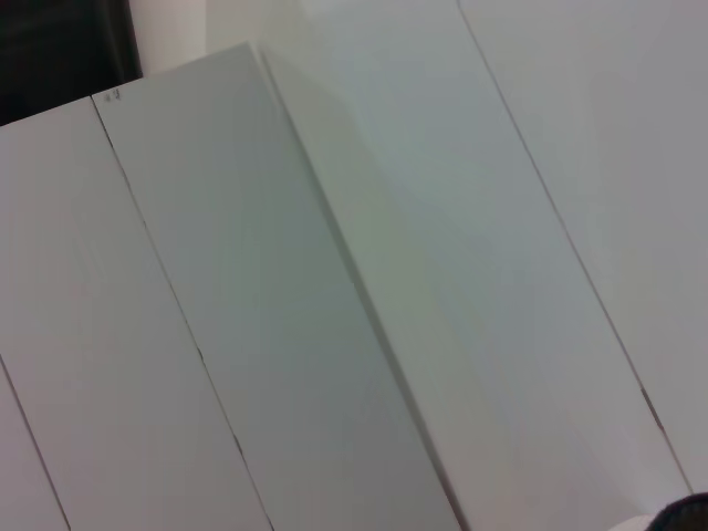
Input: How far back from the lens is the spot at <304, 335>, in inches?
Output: roughly 52.0 inches
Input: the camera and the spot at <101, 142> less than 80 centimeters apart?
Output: no
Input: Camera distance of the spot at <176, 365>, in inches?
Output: roughly 51.5 inches
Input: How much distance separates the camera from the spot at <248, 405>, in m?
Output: roughly 1.308 meters
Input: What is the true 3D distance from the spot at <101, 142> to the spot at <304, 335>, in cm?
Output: roughly 55.0 centimeters
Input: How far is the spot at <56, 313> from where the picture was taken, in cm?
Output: roughly 130.7 centimeters
